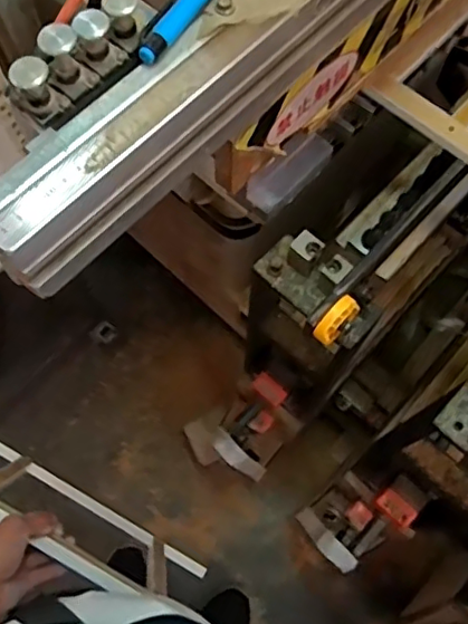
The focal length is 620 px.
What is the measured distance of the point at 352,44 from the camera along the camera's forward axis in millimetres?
458

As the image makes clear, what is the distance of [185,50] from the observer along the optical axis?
1.078 ft

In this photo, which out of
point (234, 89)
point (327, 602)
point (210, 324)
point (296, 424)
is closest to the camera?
point (234, 89)

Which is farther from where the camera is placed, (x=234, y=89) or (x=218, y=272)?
(x=218, y=272)

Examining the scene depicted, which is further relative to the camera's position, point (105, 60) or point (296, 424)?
point (296, 424)

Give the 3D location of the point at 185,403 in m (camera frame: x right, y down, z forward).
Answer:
(-0.121, 0.227, 1.575)

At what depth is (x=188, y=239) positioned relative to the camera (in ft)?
4.91

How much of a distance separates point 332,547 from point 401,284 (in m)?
0.44

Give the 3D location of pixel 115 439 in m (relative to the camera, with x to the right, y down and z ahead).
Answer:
(-0.289, 0.308, 1.535)

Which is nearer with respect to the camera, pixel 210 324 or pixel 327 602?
pixel 327 602

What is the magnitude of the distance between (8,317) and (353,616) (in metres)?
1.09

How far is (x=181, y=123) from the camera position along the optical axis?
343 mm

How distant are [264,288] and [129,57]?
49.4 centimetres

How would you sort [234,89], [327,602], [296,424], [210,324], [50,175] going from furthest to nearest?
1. [210,324]
2. [327,602]
3. [296,424]
4. [234,89]
5. [50,175]

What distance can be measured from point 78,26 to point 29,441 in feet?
4.59

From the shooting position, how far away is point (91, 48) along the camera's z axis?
1.042 feet

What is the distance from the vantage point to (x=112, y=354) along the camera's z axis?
1.60 metres

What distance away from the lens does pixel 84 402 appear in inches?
62.07

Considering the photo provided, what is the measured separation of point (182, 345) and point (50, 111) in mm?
1321

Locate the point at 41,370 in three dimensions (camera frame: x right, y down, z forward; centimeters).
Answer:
(-44.2, 13.3, 142.8)

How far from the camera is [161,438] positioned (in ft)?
5.05

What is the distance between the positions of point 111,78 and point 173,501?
1355 mm

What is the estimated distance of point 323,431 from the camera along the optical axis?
5.043 ft
